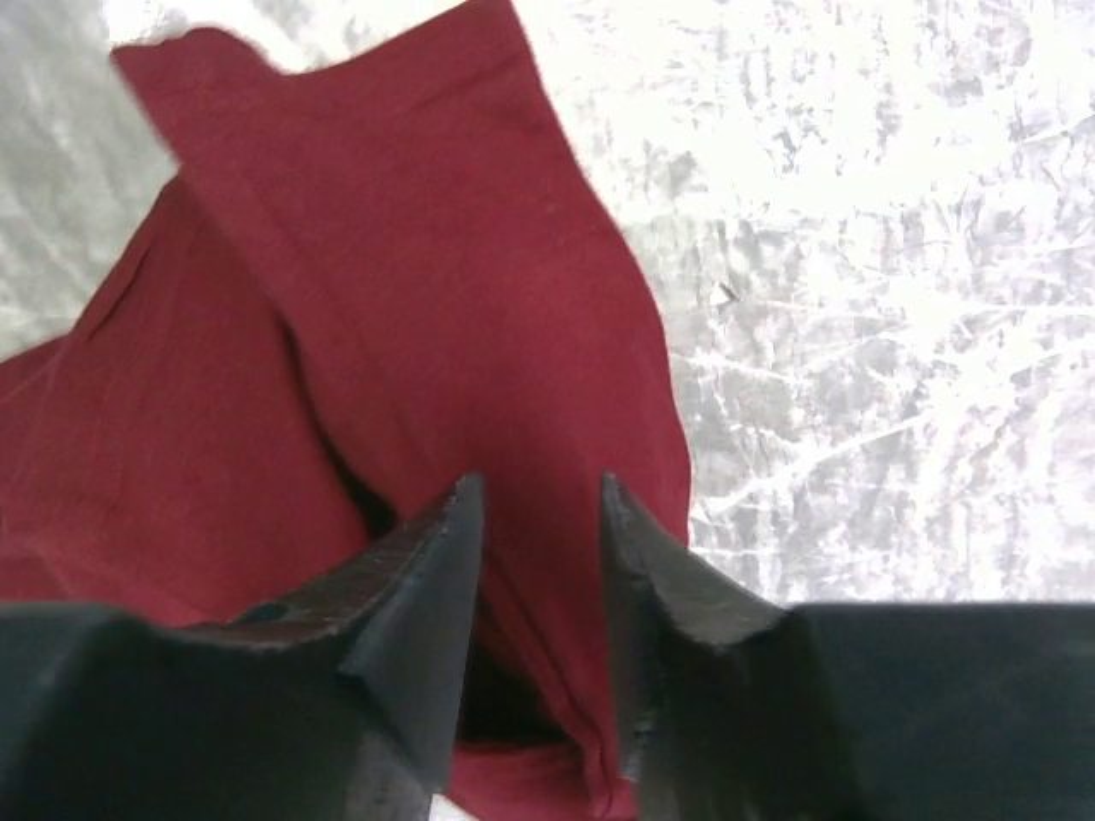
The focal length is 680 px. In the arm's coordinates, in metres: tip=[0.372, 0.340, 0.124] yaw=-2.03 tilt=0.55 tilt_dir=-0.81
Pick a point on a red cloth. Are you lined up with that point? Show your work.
Red cloth: pixel (382, 269)
Where the gripper would land: (526, 460)
Error right in the picture ≈ -0.030 m
Error up in the picture ≈ 0.044 m
Picture right, in the arm's axes = (cos(yaw), sin(yaw)) = (cos(-2.03), sin(-2.03)) = (-0.443, -0.896)
Picture up, in the arm's axes = (-sin(yaw), cos(yaw)) = (0.896, -0.443)
Move = error right · picture right + error up · picture up = -0.030 · (-0.443, -0.896) + 0.044 · (0.896, -0.443) = (0.053, 0.007) m
New position = tip + move = (0.372, 0.340) + (0.053, 0.007) = (0.425, 0.347) m
Distance to move = √(0.053² + 0.007²) = 0.053 m
Lined up (within 0.02 m)? 0.053 ≥ 0.02, so no
